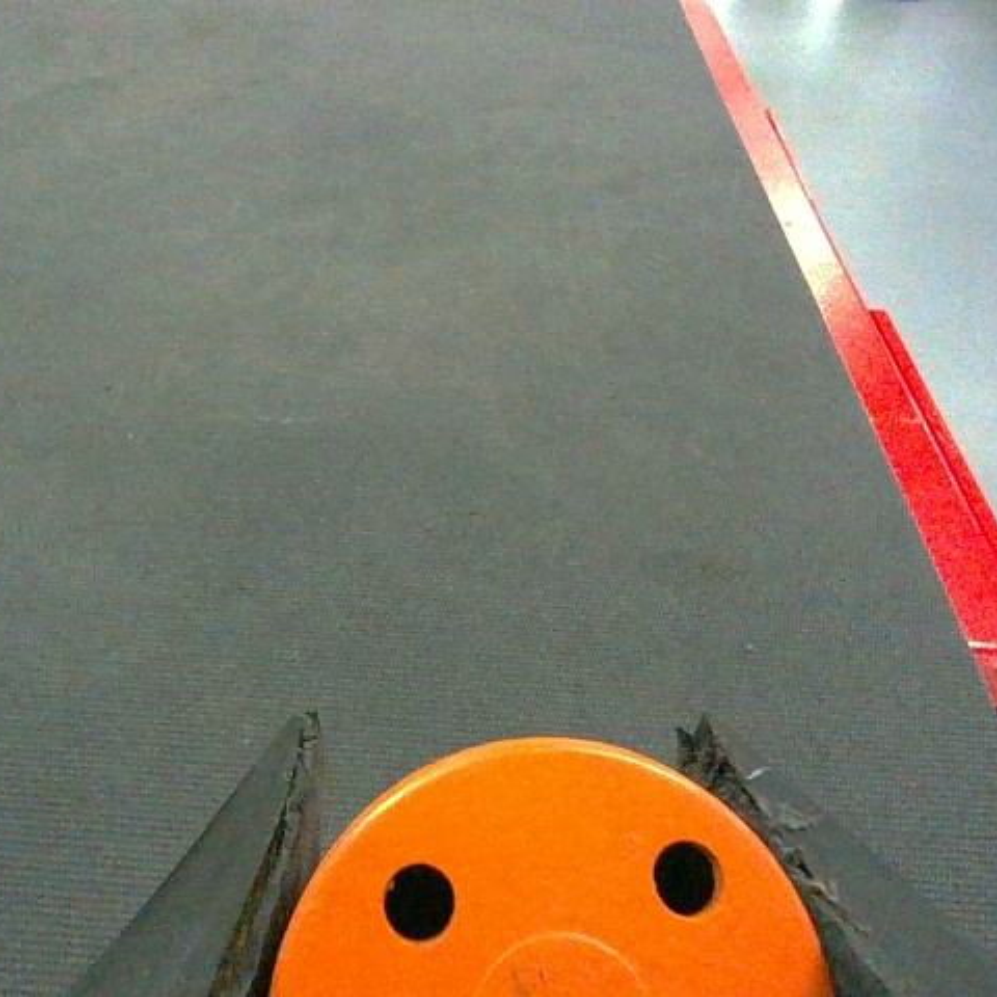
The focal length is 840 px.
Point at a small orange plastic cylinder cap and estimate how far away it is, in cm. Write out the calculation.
Location: (539, 867)
Edge pixels: (318, 868), (779, 868)
Size in pixels = 779 − 318 = 461 px
Real size ≈ 4.1 cm
Distance = focal length × real size / size in pixels = 840 × 4.1 / 461 = 7.5 cm
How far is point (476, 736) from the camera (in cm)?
28.1
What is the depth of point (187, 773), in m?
0.271
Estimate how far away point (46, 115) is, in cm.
61.4
